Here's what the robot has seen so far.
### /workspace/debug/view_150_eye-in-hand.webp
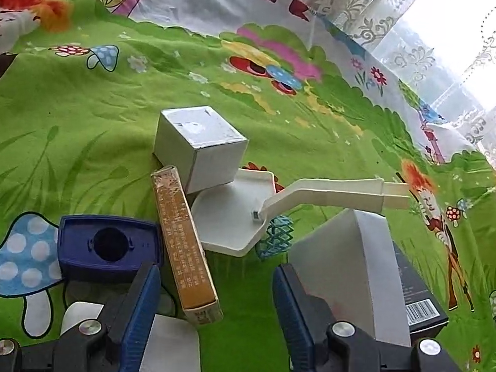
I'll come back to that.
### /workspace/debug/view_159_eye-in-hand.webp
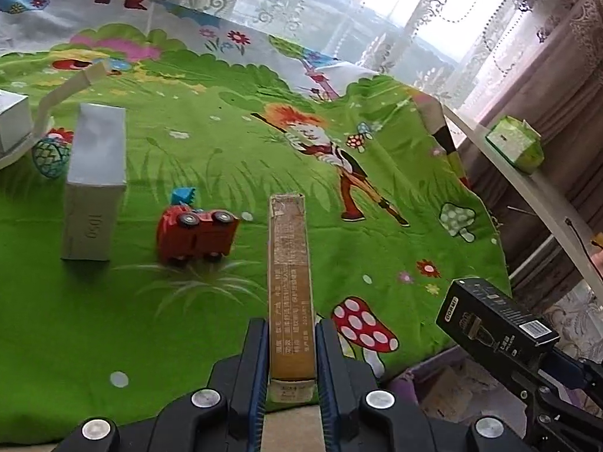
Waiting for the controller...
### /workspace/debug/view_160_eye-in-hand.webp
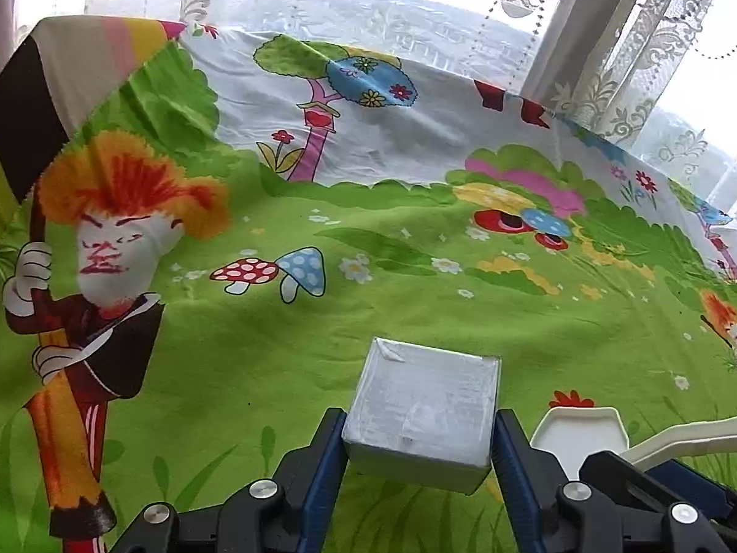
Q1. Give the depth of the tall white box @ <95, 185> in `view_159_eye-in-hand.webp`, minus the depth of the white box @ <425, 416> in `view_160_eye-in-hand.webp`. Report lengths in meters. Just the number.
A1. 0.060

